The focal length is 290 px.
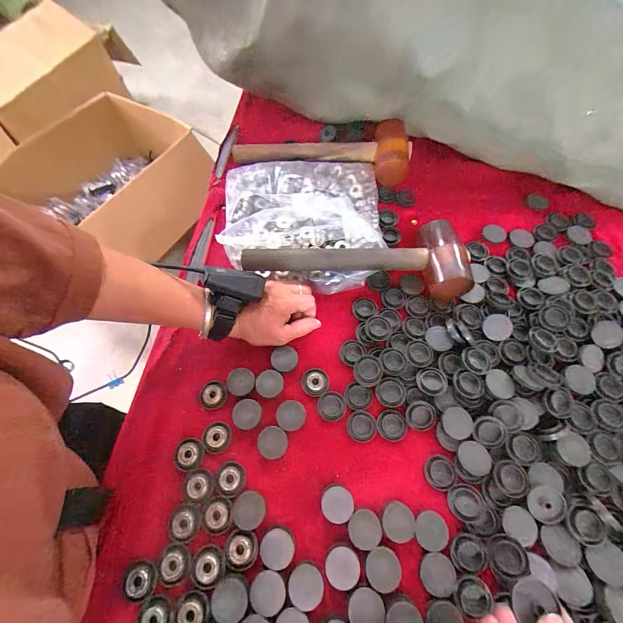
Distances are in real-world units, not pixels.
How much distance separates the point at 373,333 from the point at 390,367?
47mm

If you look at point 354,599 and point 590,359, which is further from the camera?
point 590,359

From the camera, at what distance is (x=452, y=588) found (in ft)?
0.882

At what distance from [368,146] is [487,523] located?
1.692ft

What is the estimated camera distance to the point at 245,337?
35.5 cm

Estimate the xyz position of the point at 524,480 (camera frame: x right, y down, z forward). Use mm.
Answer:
(220, 174, 298)

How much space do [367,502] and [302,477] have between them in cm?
7.0

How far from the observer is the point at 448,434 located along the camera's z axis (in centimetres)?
32.0

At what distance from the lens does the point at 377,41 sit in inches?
17.96

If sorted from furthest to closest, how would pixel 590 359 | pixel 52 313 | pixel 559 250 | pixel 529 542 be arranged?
pixel 559 250 > pixel 590 359 > pixel 529 542 > pixel 52 313

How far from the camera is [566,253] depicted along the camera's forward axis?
16.25 inches

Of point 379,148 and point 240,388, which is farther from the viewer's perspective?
point 379,148

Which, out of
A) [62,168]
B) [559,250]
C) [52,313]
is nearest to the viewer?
[52,313]

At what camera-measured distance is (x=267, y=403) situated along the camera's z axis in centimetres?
33.5

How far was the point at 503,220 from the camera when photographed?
0.447 meters

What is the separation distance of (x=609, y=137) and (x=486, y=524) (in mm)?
534

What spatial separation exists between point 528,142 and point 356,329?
397 millimetres

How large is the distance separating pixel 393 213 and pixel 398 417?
30.6cm

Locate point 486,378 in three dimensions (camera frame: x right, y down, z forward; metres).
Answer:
(0.198, 0.075, 0.326)

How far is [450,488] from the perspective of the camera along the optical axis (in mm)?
304

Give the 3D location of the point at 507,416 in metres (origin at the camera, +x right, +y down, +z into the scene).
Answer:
(0.214, 0.114, 0.316)

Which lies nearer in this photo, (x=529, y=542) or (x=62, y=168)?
(x=529, y=542)

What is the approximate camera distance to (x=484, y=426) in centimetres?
31.6
